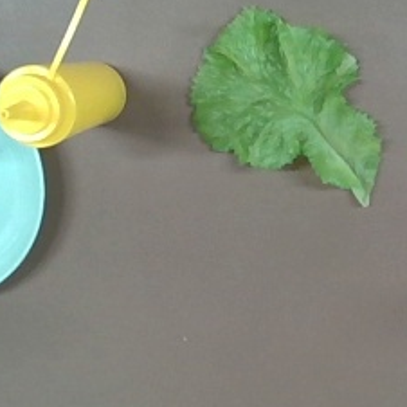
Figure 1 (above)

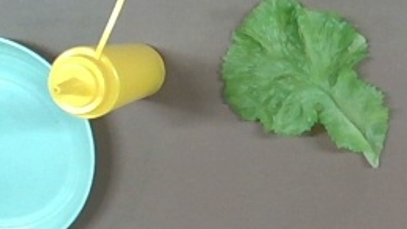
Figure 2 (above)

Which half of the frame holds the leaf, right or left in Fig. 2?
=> right
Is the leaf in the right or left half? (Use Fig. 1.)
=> right
